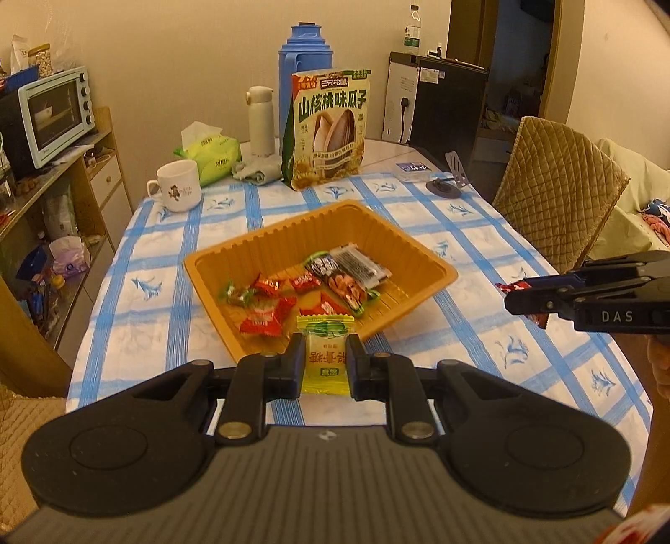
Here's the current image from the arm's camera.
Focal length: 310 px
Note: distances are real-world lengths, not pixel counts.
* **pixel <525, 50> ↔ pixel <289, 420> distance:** 5.06 m
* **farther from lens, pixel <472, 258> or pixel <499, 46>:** pixel <499, 46>
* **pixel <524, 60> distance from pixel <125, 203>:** 4.95 m
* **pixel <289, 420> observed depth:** 0.28 m
